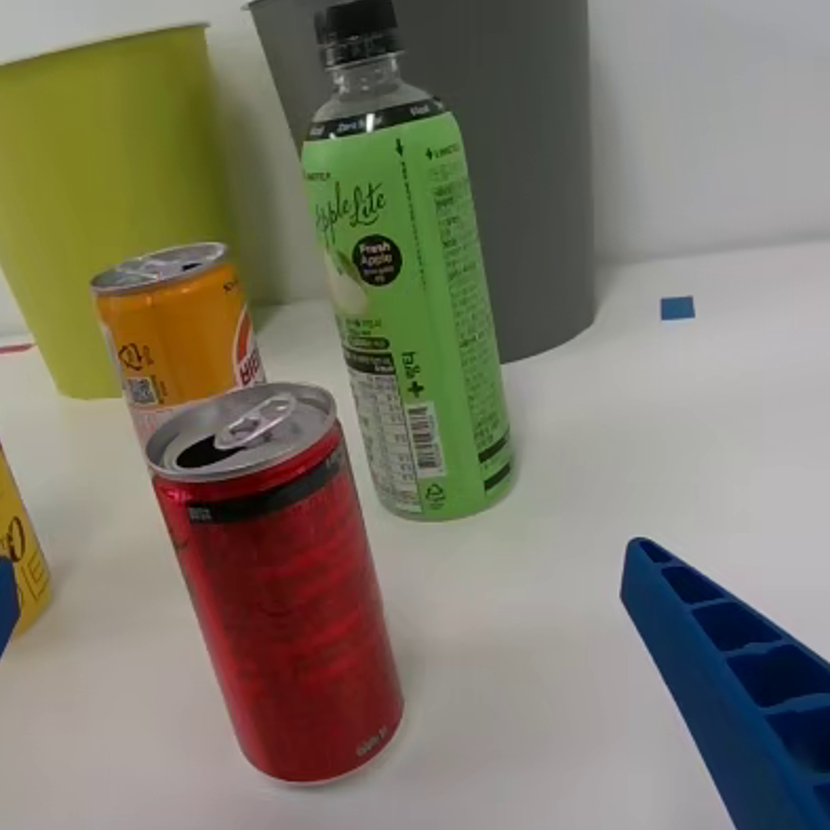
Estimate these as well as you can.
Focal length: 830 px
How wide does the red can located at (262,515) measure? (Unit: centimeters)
5.0 cm
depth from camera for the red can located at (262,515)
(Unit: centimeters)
20.2 cm
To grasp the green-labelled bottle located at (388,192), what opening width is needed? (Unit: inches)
2.4 in
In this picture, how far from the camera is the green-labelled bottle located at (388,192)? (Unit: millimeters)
299 mm
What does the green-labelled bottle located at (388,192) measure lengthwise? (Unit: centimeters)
20.6 cm
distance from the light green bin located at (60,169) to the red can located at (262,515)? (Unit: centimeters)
37.5 cm
